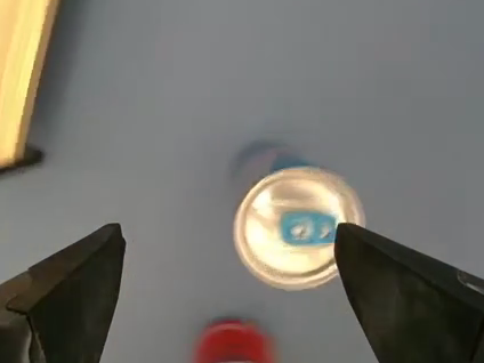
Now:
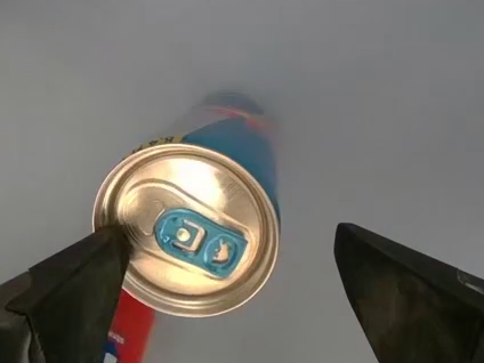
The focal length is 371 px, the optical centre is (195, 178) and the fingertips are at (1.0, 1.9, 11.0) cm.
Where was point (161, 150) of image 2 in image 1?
[254, 190]
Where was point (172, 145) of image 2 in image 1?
[259, 183]
